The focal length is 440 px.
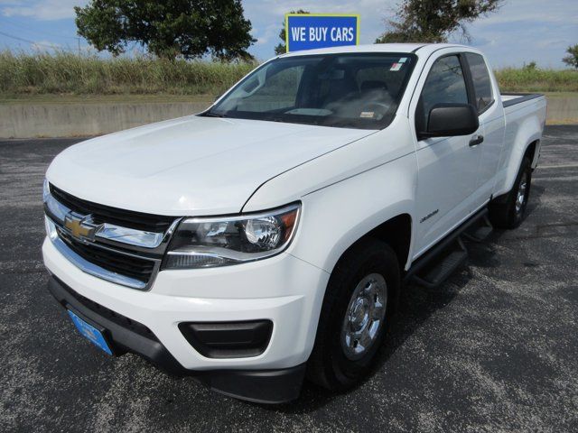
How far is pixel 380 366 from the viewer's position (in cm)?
254

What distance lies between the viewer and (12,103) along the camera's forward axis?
12.0m

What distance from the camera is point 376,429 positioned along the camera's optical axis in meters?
2.08

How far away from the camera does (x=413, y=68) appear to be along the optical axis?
2812mm

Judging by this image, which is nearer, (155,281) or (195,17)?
(155,281)

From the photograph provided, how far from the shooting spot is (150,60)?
15656 mm

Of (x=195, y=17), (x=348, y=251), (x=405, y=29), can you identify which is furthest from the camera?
(x=195, y=17)

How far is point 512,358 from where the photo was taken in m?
2.60

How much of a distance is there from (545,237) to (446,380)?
116 inches

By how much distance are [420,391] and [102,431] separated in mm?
1601

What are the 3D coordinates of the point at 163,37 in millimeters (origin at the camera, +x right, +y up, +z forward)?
(-8190, 11738, 28797)

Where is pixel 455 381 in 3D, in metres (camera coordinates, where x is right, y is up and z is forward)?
(0.91, -0.90, 2.41)

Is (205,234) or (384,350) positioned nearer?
(205,234)

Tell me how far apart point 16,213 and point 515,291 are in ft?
17.8

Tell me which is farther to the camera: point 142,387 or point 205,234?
point 142,387

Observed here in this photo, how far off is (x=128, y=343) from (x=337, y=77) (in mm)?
2183

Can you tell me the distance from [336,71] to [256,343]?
2.09 m

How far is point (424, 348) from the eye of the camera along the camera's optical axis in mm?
2705

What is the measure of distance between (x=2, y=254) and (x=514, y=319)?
4373 mm

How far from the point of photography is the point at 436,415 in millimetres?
2166

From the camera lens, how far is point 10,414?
86.0 inches

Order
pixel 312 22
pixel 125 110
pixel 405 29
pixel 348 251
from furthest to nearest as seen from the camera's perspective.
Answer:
pixel 405 29
pixel 125 110
pixel 312 22
pixel 348 251

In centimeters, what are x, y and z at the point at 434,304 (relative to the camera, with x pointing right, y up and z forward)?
(108, -65, 327)
